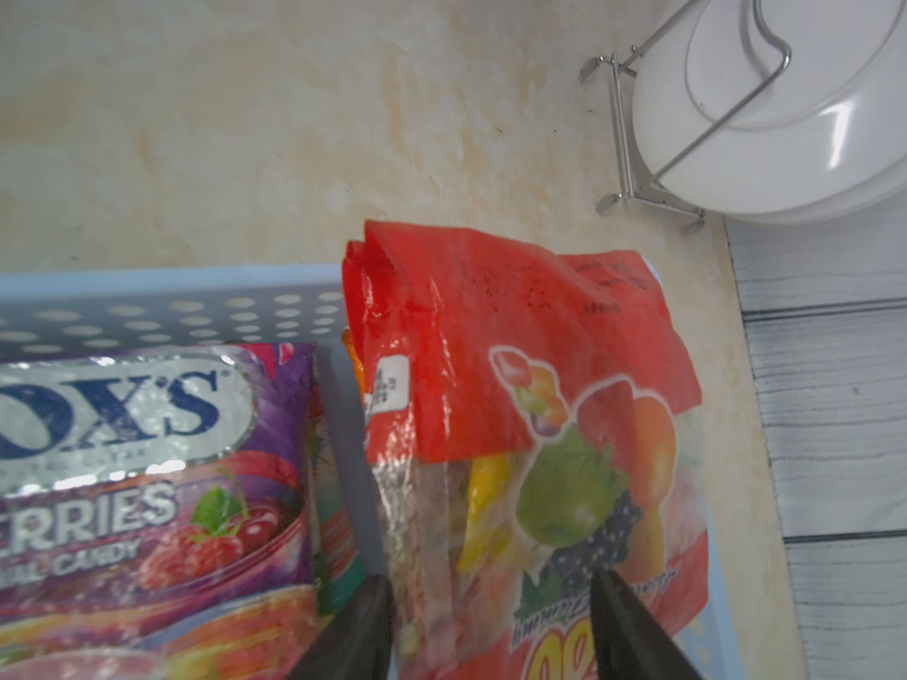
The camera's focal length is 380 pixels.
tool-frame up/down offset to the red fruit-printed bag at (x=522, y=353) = 0.046 metres up
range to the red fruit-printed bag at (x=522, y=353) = 0.099 metres
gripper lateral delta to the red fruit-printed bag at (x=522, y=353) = 0.007 metres right
